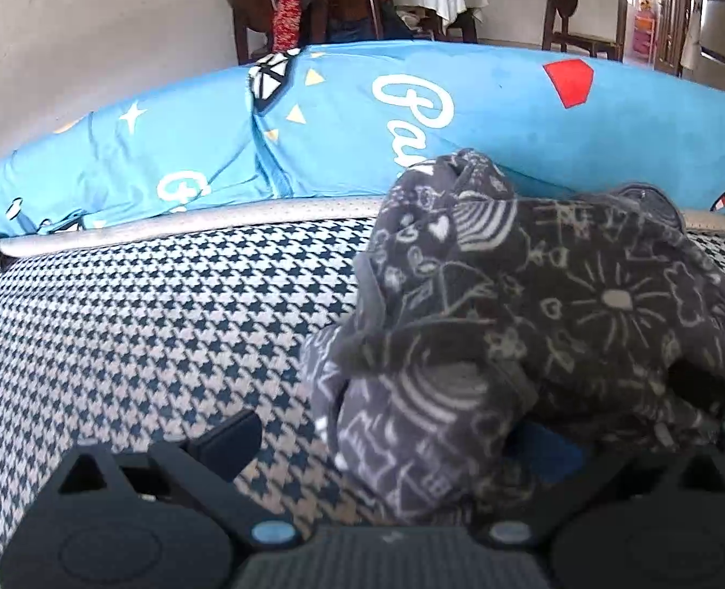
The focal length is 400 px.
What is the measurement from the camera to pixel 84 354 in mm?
344

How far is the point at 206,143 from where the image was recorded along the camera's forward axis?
0.435 meters

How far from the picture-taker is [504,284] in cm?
16.9

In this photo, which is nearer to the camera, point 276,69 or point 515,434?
point 515,434

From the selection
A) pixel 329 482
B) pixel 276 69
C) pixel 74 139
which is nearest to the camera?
pixel 329 482

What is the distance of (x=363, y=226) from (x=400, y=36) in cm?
120.0

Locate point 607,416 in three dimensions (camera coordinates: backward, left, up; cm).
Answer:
(-13.1, -9.5, -4.7)

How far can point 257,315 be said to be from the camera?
34.3 centimetres

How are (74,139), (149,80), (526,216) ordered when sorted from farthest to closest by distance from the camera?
(149,80)
(74,139)
(526,216)

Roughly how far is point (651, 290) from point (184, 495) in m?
0.201

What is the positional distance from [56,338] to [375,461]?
0.413 metres

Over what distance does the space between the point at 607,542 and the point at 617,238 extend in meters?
0.170

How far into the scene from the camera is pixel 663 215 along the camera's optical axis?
0.279m

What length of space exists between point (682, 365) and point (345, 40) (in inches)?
60.88

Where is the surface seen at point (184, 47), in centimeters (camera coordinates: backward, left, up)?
(-133.1, 76.1, 103.9)

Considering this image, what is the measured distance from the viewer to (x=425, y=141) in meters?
0.403

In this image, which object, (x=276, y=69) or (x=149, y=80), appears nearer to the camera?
(x=276, y=69)

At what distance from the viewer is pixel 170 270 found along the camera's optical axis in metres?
0.410

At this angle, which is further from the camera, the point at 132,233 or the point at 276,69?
the point at 132,233

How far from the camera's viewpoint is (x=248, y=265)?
0.392m

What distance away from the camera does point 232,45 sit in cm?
152.3

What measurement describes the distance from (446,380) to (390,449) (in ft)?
0.204

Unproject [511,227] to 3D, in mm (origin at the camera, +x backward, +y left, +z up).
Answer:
(-183, -71, 33)
